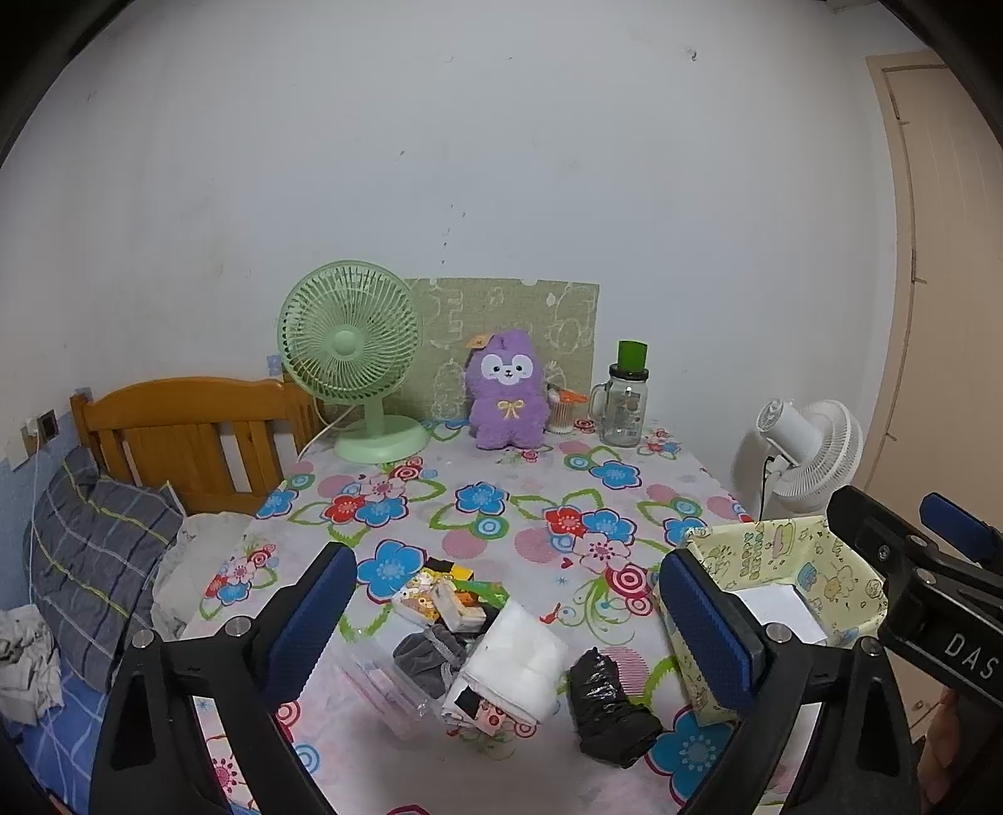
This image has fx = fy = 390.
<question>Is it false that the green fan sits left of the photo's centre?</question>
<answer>no</answer>
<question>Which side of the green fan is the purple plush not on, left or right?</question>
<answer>left</answer>
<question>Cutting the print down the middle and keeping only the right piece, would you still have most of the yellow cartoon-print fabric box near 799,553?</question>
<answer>yes</answer>
